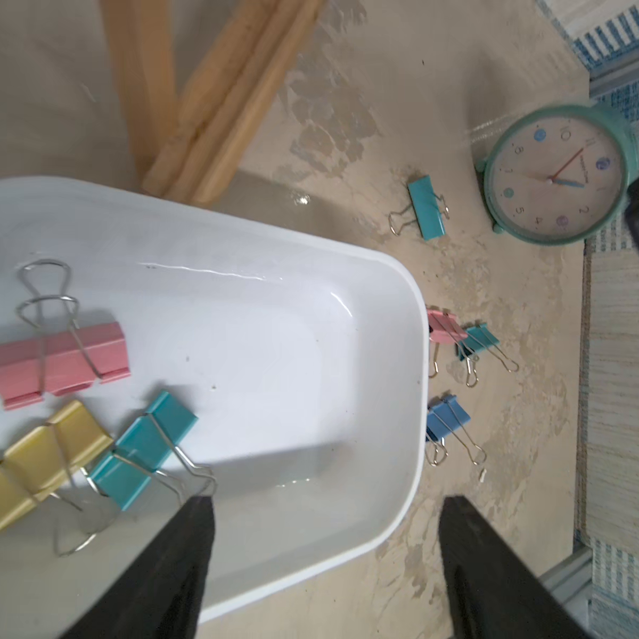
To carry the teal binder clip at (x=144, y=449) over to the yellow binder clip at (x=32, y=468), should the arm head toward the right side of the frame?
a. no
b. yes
a
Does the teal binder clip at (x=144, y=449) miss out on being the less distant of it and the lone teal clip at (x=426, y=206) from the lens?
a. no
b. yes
a
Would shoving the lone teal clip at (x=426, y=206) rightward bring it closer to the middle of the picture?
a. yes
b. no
b
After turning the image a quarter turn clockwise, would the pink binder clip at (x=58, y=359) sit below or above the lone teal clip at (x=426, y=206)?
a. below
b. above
b
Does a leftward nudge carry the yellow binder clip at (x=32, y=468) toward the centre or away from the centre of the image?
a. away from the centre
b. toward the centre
a
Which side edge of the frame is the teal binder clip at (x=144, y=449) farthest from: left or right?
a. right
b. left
a
